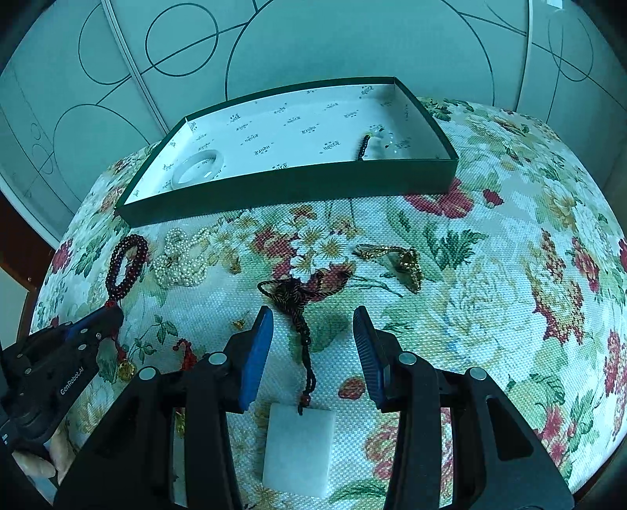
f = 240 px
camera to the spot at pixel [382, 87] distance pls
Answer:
roughly 267 mm
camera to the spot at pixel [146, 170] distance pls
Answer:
roughly 241 mm
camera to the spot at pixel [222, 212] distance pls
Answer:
roughly 201 mm
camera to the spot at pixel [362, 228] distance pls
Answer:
roughly 167 mm
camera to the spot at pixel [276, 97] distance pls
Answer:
roughly 289 mm
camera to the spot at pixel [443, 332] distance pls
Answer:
roughly 117 mm
